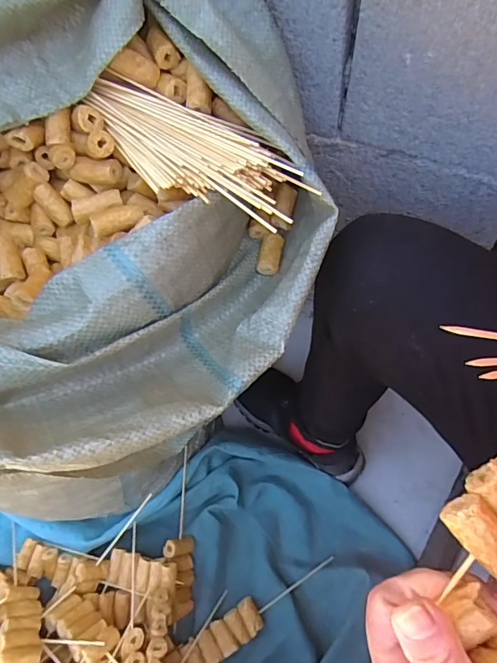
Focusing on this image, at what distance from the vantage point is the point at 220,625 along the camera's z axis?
0.623 meters

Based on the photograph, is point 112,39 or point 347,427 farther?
point 347,427

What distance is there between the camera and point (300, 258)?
35.7 centimetres

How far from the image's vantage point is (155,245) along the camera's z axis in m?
0.324

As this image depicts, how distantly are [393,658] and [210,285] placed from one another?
267 millimetres

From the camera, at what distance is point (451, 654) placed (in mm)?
199

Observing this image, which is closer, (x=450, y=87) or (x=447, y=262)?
(x=447, y=262)

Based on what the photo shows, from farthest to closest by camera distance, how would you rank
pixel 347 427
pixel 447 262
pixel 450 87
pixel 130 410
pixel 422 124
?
pixel 347 427, pixel 422 124, pixel 450 87, pixel 447 262, pixel 130 410

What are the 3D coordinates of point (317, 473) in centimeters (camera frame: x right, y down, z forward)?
(10.3, 20.7, 69.3)

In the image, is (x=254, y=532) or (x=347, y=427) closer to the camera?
(x=347, y=427)

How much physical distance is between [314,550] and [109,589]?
282mm

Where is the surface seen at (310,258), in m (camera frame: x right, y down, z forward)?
(0.047, -0.056, 0.346)

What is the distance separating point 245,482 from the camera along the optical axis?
707 mm

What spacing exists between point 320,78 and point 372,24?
81mm

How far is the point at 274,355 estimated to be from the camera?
33.8cm

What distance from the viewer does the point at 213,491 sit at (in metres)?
0.689

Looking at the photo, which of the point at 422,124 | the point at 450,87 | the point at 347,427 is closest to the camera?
the point at 450,87

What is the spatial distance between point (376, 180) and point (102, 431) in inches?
17.85

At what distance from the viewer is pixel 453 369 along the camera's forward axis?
0.358 meters

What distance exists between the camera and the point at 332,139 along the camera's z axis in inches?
21.49

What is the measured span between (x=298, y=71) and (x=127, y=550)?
644 mm

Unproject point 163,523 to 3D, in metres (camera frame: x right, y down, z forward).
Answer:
(-0.123, 0.277, 0.699)

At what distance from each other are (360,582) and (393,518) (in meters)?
0.103
